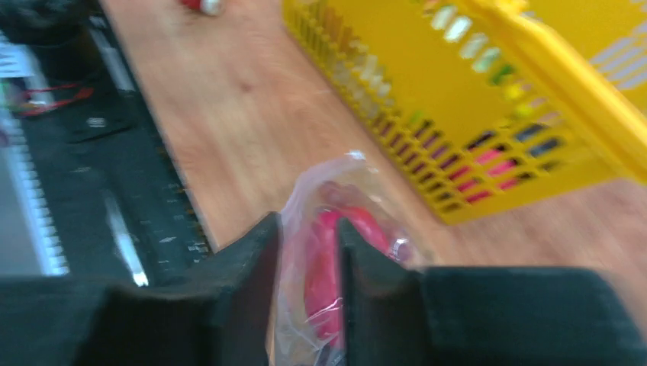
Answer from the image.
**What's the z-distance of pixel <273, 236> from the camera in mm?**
120 mm

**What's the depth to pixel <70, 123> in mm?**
351 mm

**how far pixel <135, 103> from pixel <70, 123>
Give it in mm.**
68 mm

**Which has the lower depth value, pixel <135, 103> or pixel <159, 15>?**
Pixel <135, 103>

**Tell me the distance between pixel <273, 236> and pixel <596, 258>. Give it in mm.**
512 mm

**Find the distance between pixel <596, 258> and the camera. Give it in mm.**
439 mm

